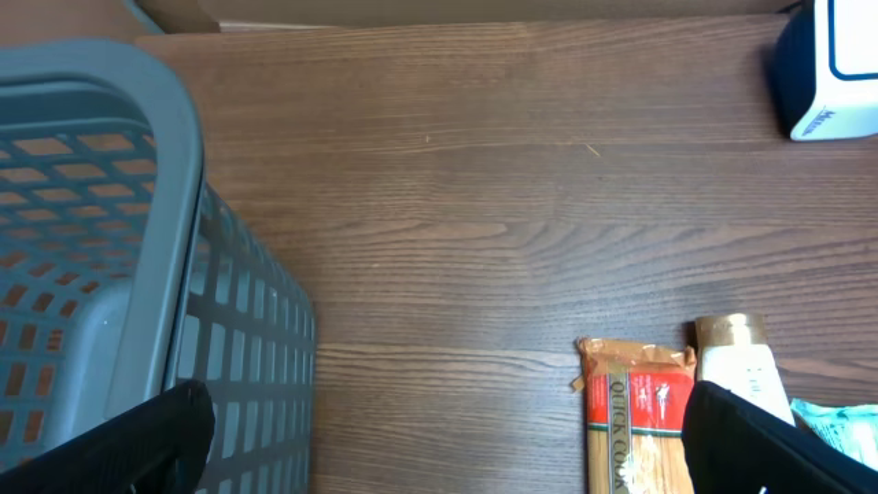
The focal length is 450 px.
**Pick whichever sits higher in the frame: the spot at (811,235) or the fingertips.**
the spot at (811,235)

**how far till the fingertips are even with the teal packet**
roughly 17.0 cm

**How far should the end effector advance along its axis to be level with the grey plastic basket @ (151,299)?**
roughly 5.4 cm

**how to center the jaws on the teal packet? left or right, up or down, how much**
right by 30.4 cm; down by 19.4 cm

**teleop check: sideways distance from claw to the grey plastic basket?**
left by 9.5 cm

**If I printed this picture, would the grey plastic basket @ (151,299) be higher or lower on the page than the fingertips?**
higher

